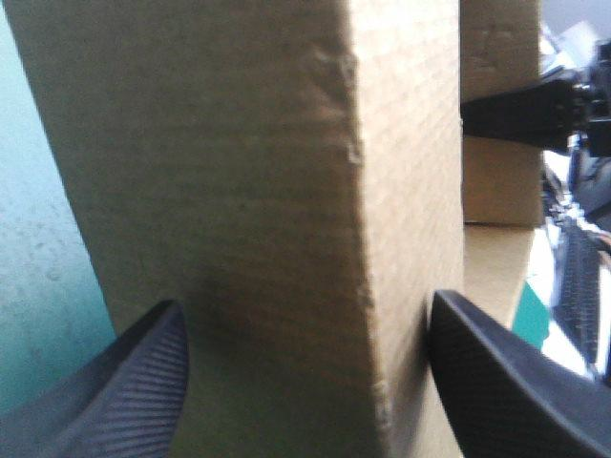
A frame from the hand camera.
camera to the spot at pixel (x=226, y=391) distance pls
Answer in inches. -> 5.0 in from the camera.
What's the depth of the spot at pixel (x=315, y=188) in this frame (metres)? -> Roughly 0.084 m from the viewpoint.
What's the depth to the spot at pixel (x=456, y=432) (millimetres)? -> Estimated at 104 mm.
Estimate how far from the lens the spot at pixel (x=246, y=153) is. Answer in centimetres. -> The depth is 9.1 cm.
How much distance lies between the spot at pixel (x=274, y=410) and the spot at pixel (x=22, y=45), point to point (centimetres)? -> approx 11.7 cm
